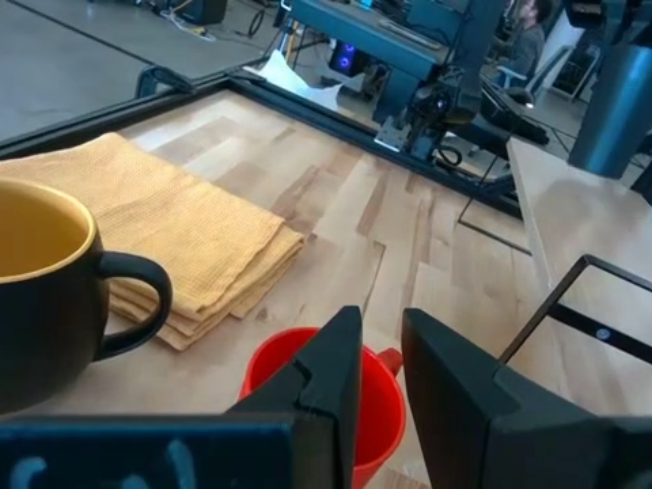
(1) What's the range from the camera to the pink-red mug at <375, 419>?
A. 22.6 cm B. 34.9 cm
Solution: A
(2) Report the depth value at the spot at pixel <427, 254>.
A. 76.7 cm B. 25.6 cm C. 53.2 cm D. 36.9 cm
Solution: C
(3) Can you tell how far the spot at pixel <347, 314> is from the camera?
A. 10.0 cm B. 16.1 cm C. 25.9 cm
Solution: A
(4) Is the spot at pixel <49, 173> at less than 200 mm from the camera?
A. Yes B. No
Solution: B
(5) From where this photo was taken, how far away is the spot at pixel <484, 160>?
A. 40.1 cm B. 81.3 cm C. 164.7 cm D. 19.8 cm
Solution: B
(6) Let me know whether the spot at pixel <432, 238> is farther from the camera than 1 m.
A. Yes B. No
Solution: B
